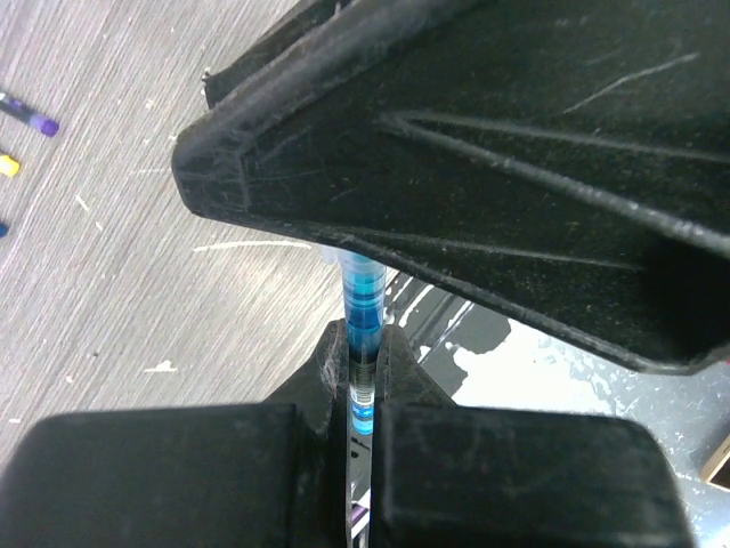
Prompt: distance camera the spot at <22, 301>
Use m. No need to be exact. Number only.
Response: 0.30

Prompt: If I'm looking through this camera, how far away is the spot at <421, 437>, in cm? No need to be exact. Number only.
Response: 4

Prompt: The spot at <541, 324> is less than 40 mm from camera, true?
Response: no

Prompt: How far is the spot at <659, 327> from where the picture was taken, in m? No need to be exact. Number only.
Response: 0.06

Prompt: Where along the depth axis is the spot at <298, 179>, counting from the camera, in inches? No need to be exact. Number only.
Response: 3

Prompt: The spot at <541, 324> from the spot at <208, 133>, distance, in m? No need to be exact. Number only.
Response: 0.06

